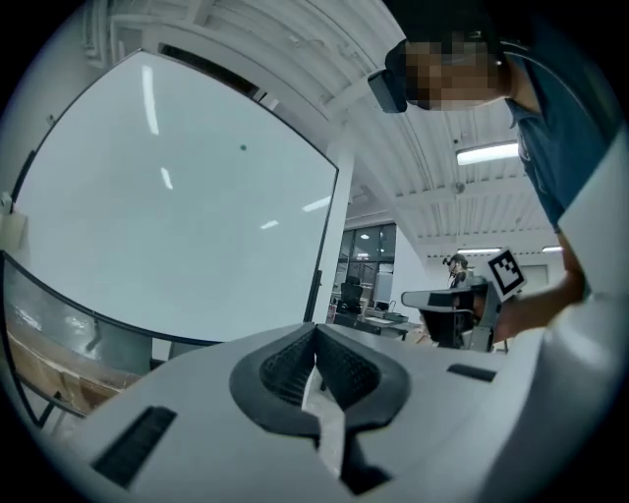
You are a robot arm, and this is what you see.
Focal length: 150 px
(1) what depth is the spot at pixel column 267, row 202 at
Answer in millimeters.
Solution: 445mm
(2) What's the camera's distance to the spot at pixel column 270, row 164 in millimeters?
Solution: 443mm
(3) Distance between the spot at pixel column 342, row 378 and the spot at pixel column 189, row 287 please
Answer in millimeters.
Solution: 399mm
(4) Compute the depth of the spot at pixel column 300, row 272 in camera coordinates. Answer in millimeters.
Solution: 534mm
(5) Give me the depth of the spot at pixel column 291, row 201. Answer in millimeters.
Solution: 505mm
